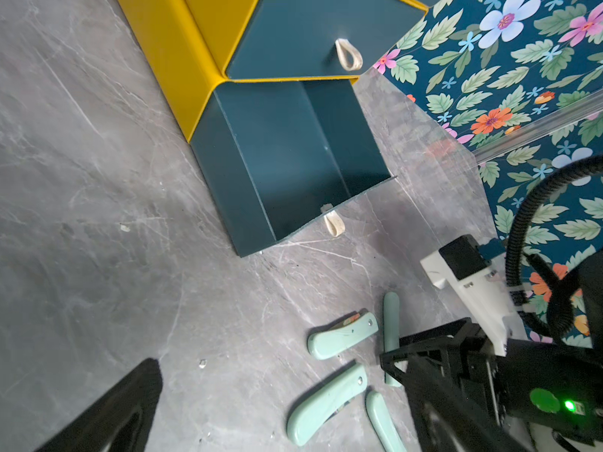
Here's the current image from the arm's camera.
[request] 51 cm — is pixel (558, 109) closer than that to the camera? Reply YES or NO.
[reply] NO.
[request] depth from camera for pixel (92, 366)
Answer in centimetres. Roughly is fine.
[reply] 14 cm.
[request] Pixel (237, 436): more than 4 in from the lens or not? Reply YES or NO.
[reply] YES.
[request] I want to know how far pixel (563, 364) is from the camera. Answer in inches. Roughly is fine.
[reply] 7 in.
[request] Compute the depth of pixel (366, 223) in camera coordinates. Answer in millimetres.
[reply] 346 mm.
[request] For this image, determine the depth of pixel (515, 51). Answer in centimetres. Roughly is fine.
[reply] 54 cm.
